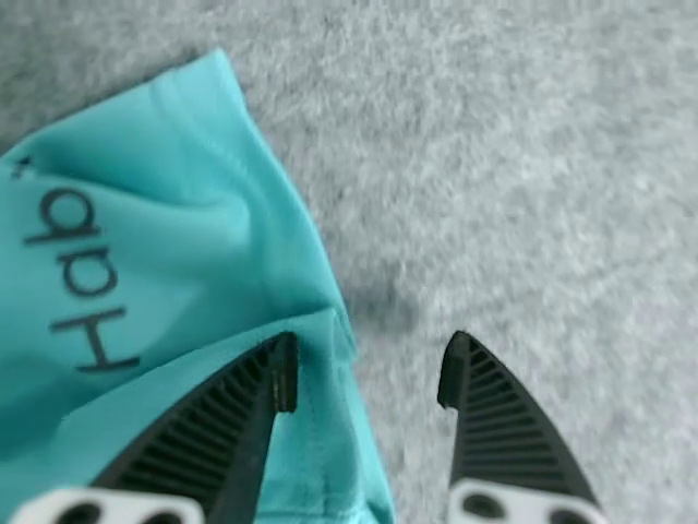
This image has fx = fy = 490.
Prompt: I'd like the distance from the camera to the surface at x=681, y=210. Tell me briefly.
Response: The surface at x=681, y=210 lies at roughly 0.134 m from the camera.

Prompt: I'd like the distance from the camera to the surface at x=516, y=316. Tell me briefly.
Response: The surface at x=516, y=316 lies at roughly 0.142 m from the camera.

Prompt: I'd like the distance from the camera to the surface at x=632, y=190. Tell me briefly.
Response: The surface at x=632, y=190 lies at roughly 0.135 m from the camera.

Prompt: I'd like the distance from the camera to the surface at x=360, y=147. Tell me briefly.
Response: The surface at x=360, y=147 lies at roughly 0.141 m from the camera.

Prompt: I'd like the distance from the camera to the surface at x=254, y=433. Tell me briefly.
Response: The surface at x=254, y=433 lies at roughly 0.099 m from the camera.

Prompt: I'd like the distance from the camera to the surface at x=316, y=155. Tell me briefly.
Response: The surface at x=316, y=155 lies at roughly 0.143 m from the camera.

